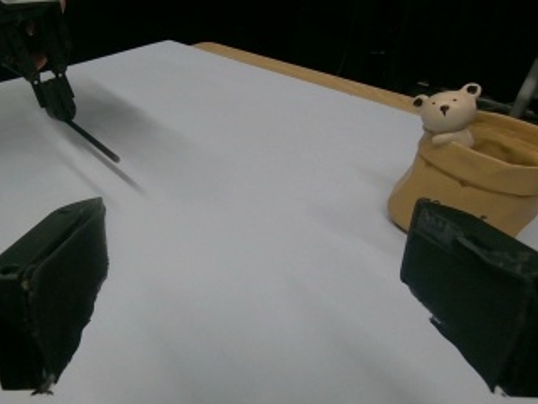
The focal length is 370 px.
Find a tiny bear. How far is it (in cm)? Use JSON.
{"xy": [448, 108], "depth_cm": 21.0}
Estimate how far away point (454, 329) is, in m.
0.076
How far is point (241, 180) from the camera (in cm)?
32.9
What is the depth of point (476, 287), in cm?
7.0
